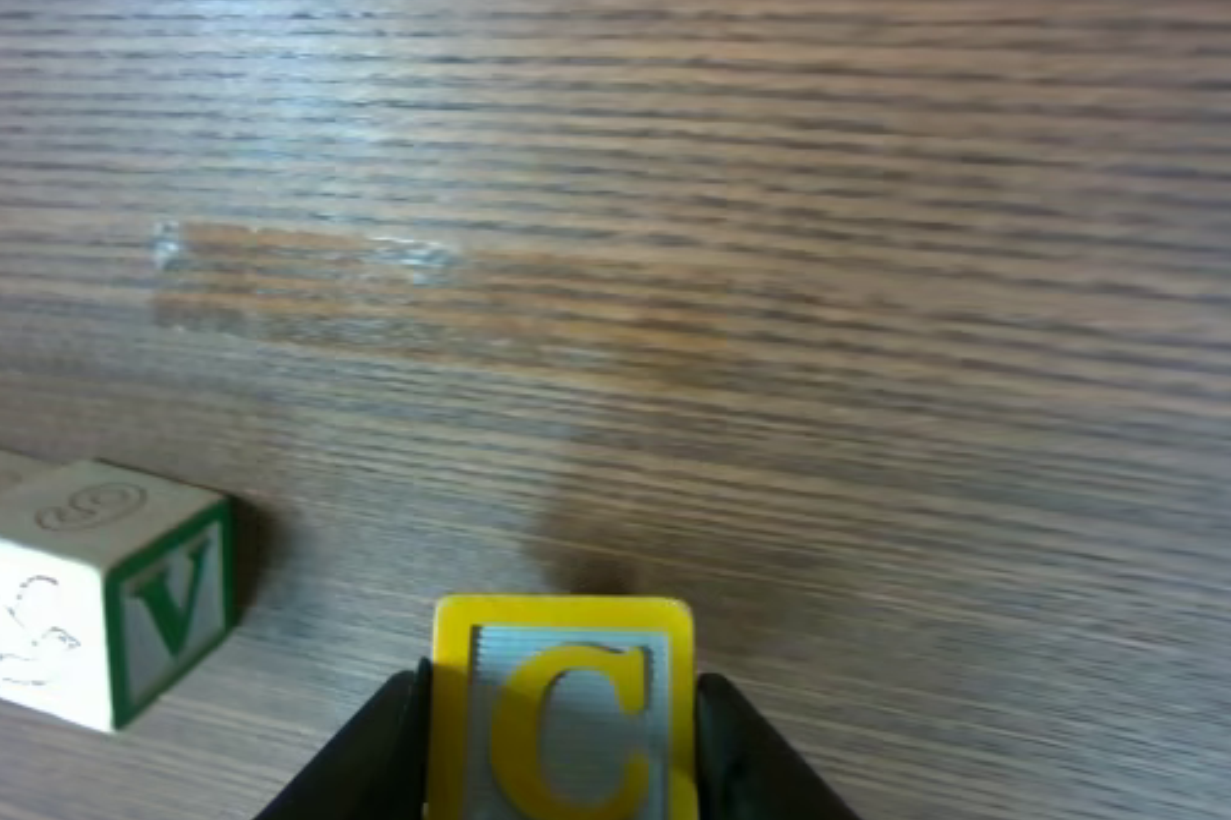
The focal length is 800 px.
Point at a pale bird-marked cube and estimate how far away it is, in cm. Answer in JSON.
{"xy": [84, 559], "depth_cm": 11.2}
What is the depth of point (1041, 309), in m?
0.097
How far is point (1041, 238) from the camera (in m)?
0.095
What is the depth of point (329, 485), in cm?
13.1
